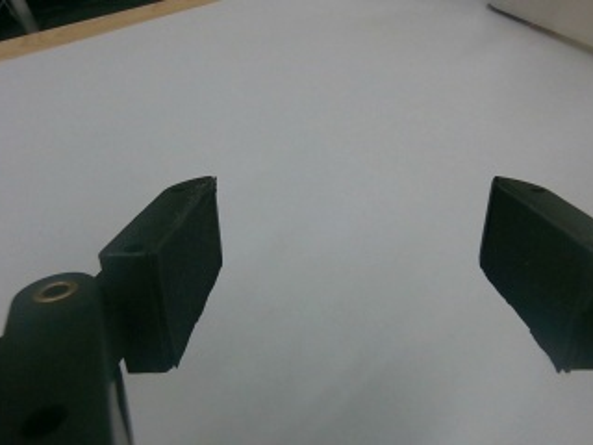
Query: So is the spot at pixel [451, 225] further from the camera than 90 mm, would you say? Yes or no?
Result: Yes
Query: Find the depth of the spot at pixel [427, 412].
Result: The spot at pixel [427, 412] lies at roughly 15 cm from the camera.
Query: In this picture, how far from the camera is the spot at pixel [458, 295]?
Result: Seen from the camera, the spot at pixel [458, 295] lies at a depth of 19 cm.
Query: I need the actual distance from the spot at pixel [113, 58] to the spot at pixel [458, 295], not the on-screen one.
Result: The real-world distance between the spot at pixel [113, 58] and the spot at pixel [458, 295] is approximately 30 cm.
